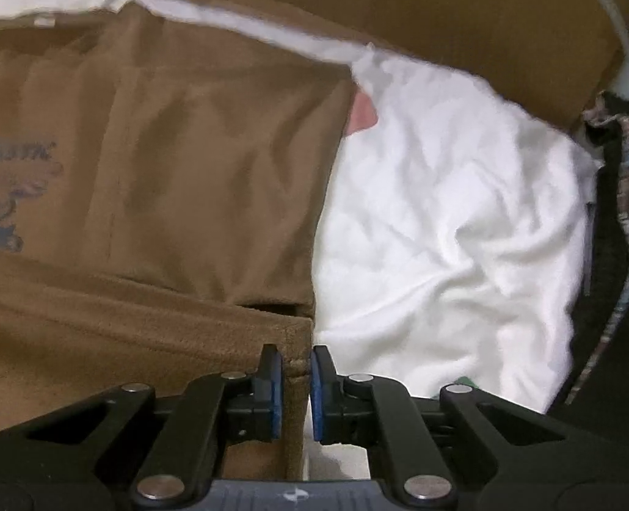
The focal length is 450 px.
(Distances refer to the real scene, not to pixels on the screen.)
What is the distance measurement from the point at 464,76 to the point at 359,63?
9.0cm

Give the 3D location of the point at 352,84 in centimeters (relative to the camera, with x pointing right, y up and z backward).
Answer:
(3.0, 13.4, -33.9)

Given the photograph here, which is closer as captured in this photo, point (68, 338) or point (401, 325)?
point (68, 338)

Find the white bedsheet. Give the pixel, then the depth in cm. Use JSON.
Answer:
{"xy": [442, 224], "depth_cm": 29.1}

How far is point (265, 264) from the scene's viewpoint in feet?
0.81

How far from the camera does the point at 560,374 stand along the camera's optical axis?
23.6 cm

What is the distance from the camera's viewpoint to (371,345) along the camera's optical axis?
0.24 m

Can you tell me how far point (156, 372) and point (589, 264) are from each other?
27.9 cm

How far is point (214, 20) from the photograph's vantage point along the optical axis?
0.38 metres

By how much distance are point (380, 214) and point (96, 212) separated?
17.6 cm

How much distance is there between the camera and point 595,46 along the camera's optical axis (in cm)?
30.5

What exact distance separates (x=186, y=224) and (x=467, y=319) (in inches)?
6.69

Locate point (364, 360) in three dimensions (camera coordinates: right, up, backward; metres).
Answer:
(0.027, -0.055, -0.234)

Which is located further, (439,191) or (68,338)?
(439,191)

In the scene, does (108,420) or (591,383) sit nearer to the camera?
(108,420)

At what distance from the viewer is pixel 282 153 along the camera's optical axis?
11.52 inches

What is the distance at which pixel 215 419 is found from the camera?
0.257ft

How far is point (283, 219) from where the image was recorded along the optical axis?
0.26m
